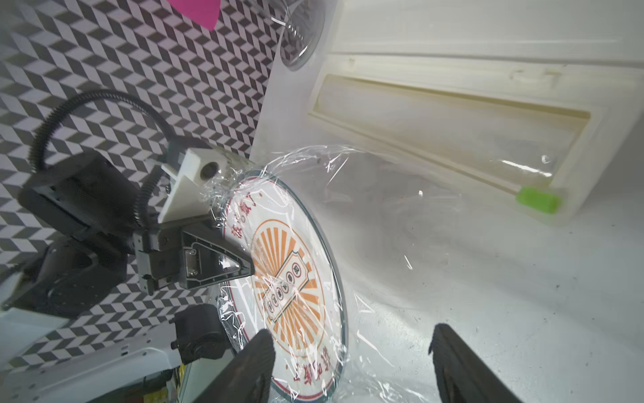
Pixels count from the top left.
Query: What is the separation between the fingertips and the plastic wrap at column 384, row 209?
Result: about 0.233 m
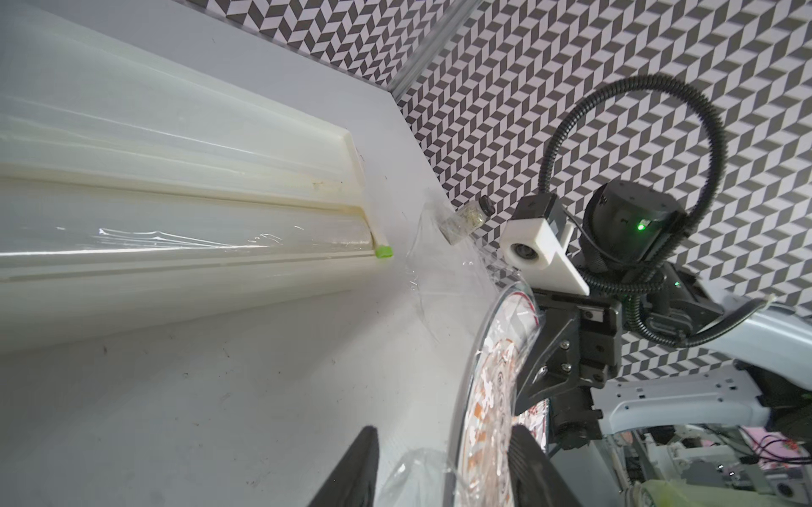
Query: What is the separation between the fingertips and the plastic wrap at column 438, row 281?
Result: about 0.449 m
